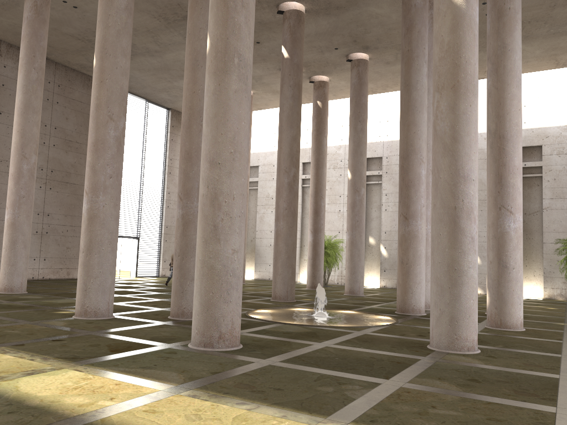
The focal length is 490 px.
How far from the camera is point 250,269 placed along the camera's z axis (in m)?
31.7

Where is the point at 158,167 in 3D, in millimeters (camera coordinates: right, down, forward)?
(-7684, -2765, 30083)

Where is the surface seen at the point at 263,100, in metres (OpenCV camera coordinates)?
(-1.14, -6.50, 28.48)

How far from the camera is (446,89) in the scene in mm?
8773

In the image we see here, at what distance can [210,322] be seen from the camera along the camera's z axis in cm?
773

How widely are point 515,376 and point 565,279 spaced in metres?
18.8

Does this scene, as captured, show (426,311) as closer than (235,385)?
No

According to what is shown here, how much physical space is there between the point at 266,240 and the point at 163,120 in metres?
9.82

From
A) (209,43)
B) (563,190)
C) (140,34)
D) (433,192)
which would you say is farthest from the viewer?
(563,190)

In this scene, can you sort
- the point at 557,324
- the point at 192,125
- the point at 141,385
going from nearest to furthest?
1. the point at 141,385
2. the point at 192,125
3. the point at 557,324

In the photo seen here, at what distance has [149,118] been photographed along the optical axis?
29.5 metres

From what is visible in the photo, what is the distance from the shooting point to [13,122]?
21.9 meters

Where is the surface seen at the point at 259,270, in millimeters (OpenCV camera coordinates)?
(-1527, 3669, 31138)

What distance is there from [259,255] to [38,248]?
512 inches

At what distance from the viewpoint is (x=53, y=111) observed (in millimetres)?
23697

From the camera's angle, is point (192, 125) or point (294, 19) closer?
point (192, 125)

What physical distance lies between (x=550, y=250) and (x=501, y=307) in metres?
13.8

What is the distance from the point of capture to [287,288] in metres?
16.6

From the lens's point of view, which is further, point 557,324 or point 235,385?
point 557,324

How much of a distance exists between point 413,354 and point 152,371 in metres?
4.16

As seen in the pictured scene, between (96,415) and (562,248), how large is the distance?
2134 cm

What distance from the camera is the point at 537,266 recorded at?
2352 centimetres

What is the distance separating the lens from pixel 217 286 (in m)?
7.78
